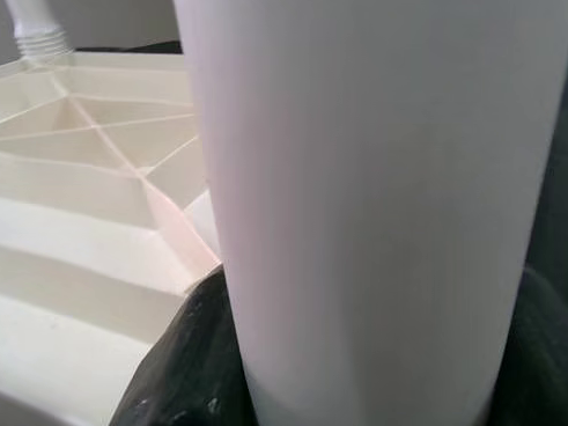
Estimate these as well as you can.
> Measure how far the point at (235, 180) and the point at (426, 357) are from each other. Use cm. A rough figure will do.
3cm.
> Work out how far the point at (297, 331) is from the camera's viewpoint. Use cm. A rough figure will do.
5cm.
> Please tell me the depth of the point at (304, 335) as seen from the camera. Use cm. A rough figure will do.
5cm.
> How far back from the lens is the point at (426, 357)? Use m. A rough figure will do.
0.05m.
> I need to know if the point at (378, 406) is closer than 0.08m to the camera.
Yes.
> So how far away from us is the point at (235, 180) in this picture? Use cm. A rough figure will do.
6cm.
